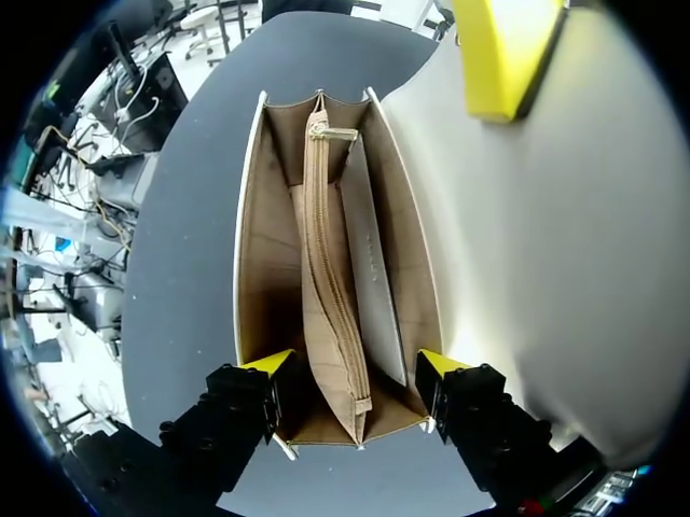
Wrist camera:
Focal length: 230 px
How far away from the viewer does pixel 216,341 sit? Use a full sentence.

From the viewpoint of this photo, pixel 216,341 is 17.9 centimetres away.

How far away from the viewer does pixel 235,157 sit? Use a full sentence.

From the viewpoint of this photo, pixel 235,157 is 19.8 centimetres away.

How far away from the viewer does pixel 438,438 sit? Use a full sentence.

From the viewpoint of this photo, pixel 438,438 is 21.4 centimetres away.

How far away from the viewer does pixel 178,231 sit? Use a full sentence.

From the viewpoint of this photo, pixel 178,231 is 17.9 centimetres away.

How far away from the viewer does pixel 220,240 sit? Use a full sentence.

From the viewpoint of this photo, pixel 220,240 is 18.9 centimetres away.

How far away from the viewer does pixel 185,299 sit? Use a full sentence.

From the viewpoint of this photo, pixel 185,299 is 17.6 centimetres away.

